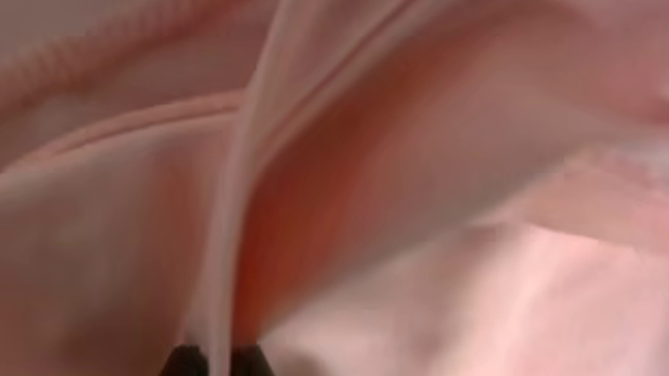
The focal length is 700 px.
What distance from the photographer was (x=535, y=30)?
0.330ft

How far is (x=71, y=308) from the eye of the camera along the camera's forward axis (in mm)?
98

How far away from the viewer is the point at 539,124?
10.2 centimetres

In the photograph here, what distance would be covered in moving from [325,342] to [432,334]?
0.66 inches

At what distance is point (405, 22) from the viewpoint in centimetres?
9.6

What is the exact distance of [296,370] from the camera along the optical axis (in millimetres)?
107

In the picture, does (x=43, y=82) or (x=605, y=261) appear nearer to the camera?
(x=43, y=82)

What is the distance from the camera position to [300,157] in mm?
100

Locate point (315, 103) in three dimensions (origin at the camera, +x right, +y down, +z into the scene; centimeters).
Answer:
(-0.3, -1.2, 9.7)

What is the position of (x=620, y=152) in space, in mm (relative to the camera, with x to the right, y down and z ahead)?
(39, -5, 104)

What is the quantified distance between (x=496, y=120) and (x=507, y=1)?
0.016 m

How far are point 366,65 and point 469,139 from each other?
1.8cm

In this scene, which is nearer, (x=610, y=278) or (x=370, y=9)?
(x=370, y=9)

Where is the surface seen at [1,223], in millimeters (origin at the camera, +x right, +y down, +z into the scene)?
(-46, 5, 90)

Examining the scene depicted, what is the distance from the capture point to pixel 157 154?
3.66 inches

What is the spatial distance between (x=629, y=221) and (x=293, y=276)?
0.051 meters

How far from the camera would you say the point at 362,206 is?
0.332 ft

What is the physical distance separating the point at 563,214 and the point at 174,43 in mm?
62

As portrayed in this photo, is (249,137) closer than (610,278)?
Yes

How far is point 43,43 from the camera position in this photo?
8.5 cm
